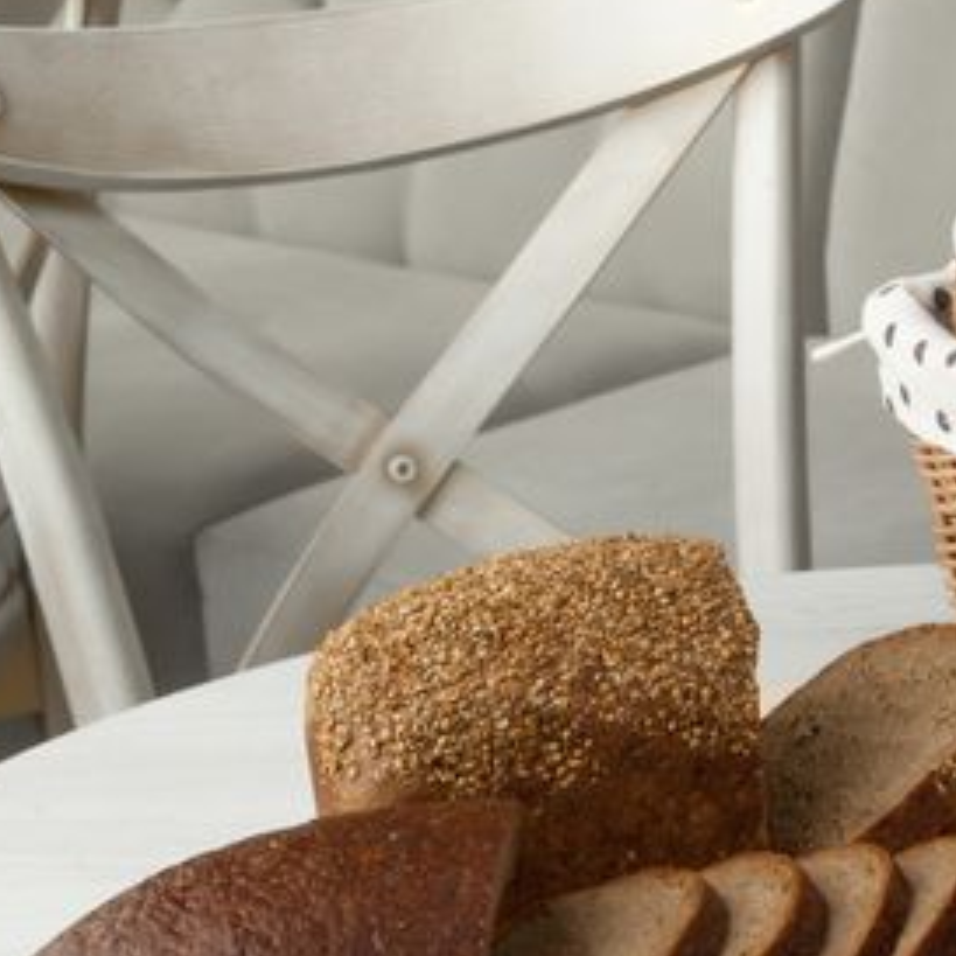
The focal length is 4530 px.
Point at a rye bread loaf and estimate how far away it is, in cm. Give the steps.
Location: (558, 705)
Edges: (309, 695), (758, 716)
Size in the image = sqrt((758 - 309)**2 + (716 - 695)**2) = 449 px
Physical size ~ 14.5 cm
Depth = focal length * physical size / size in the image = 4530 * 14.5 / 449 = 146.3 cm
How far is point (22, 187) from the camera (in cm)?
202.4
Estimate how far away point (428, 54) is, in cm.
216.1
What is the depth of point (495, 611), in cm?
147.0
